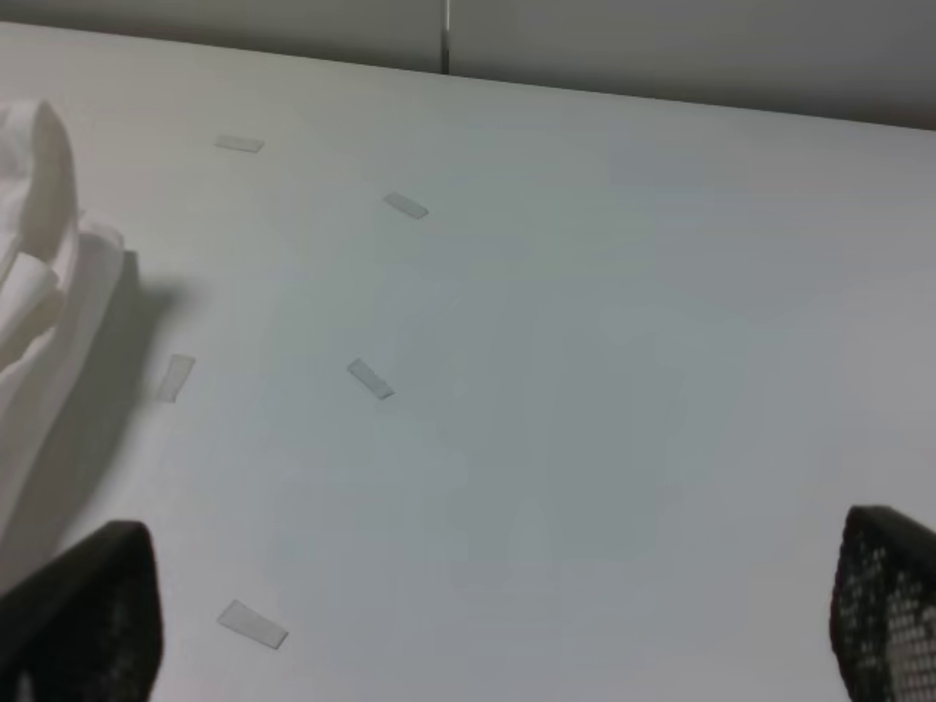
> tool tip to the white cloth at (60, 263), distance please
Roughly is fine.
13 inches.
